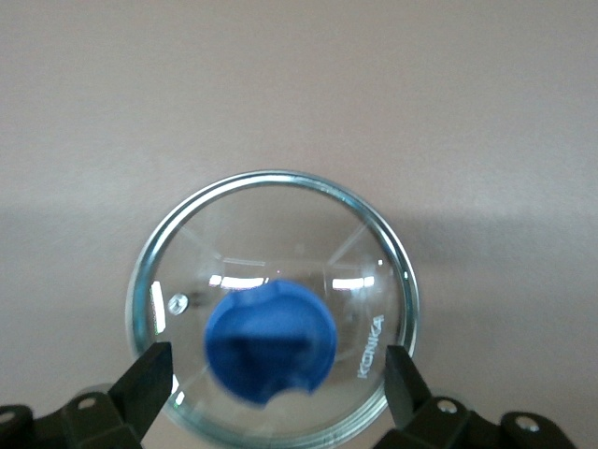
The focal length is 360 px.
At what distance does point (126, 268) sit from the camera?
0.727 feet

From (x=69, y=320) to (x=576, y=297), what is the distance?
0.319 meters

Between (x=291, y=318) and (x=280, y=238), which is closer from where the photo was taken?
(x=291, y=318)

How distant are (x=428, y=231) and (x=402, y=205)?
0.023 metres

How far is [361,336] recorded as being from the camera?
8.88 inches

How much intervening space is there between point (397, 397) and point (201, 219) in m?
0.149

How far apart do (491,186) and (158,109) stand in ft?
0.698

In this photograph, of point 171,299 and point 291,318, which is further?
point 171,299

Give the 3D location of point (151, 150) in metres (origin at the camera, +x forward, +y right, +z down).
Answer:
(0.221, -0.092, -0.048)

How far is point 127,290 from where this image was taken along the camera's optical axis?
0.222m

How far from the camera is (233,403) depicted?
22.2 cm

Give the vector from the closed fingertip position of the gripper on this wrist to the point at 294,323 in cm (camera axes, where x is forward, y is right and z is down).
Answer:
(0.9, 0.7, -1.7)

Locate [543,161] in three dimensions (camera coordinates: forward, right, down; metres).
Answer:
(0.227, 0.153, -0.043)

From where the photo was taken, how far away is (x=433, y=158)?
226 mm

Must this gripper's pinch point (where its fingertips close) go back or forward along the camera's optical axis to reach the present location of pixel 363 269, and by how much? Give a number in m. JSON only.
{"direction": "forward", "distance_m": 0.061}

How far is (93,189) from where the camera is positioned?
220mm

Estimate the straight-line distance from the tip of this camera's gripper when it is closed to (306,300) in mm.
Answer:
33

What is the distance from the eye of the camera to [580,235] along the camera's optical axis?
22.9 cm

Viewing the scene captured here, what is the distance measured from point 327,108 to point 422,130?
0.200 feet

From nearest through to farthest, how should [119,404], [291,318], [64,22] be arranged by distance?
1. [119,404]
2. [291,318]
3. [64,22]

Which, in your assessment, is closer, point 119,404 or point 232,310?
point 119,404

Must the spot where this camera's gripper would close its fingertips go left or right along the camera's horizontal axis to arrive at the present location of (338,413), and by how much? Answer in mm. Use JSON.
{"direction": "right", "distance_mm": 33}

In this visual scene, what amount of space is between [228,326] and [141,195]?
4.11 inches

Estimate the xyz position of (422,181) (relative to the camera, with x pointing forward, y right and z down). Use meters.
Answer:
(0.226, 0.075, -0.029)

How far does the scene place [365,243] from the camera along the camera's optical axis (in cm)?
22.5

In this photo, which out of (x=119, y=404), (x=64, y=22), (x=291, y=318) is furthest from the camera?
(x=64, y=22)

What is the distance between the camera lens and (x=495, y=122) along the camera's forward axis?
0.226m
